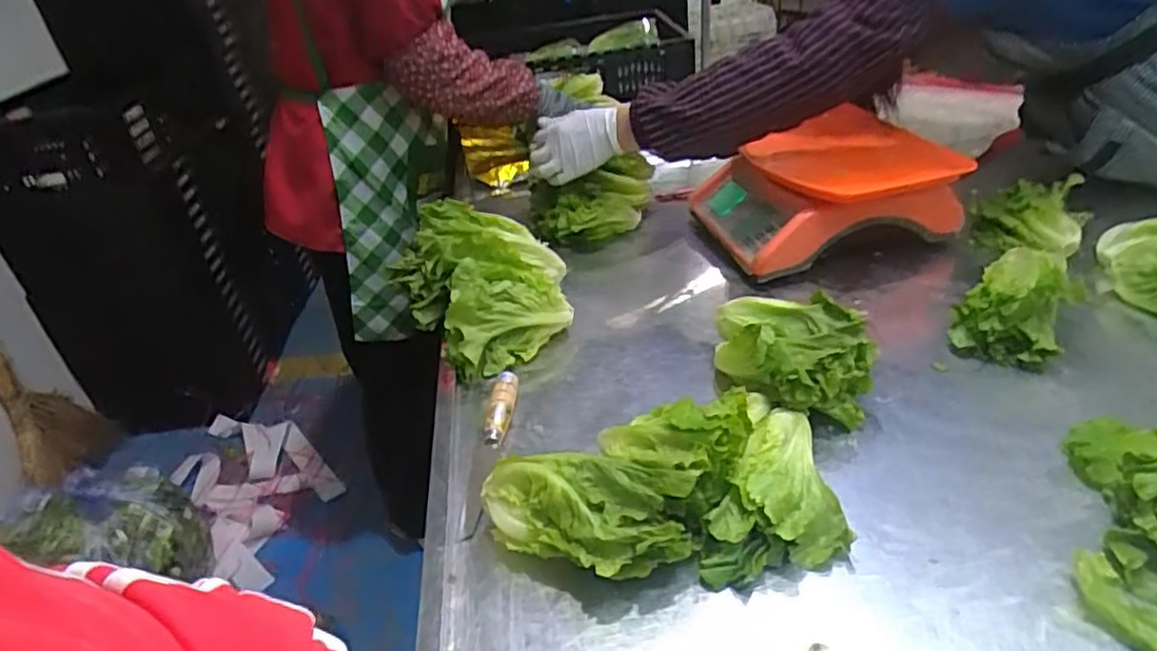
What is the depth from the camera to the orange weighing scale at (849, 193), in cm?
96.9
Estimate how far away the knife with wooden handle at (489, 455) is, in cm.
66.9
